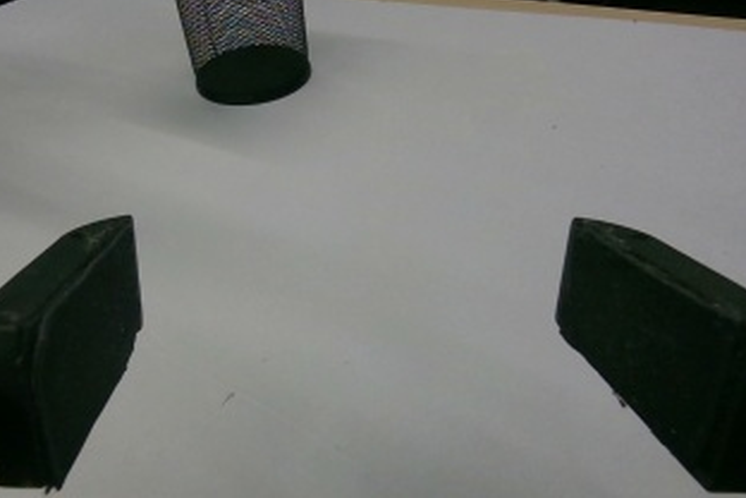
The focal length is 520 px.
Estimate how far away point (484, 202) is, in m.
0.250
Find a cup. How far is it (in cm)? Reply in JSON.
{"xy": [240, 15], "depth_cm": 30.8}
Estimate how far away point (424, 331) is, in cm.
19.8
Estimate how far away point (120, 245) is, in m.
0.083
